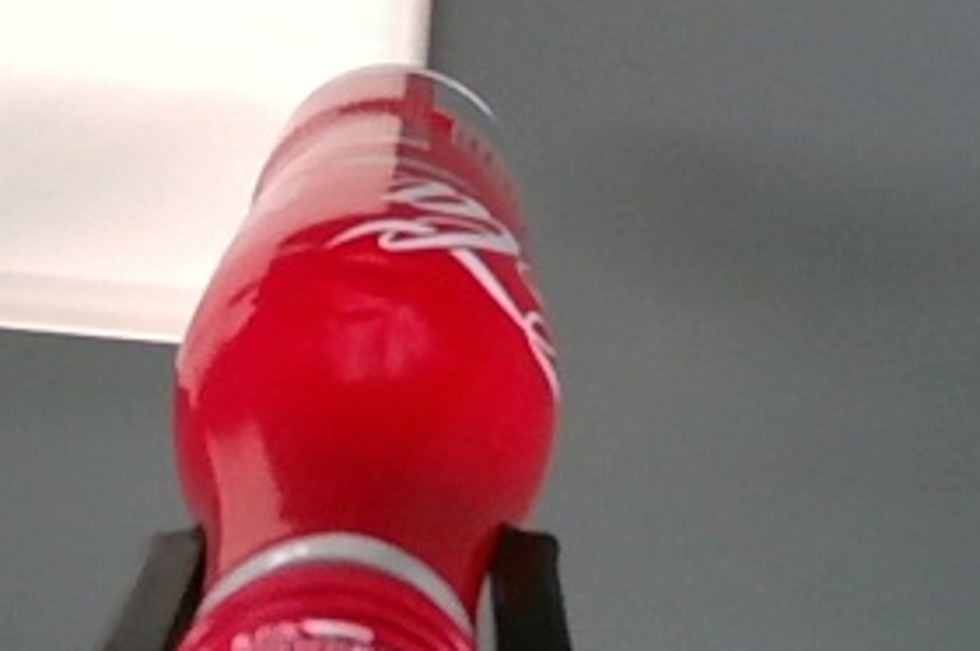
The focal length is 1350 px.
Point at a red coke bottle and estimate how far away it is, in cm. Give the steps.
Position in the image: (369, 379)
Edge pixels: (187, 497), (523, 518)
Size in pixels = √((523 - 187)² + (518 - 497)²) = 337 px
Physical size ≈ 4.0 cm
Depth = focal length × physical size / size in pixels = 1350 × 4.0 / 337 = 16.0 cm
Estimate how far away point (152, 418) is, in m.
0.512
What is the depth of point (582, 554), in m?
0.524
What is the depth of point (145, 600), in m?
0.134
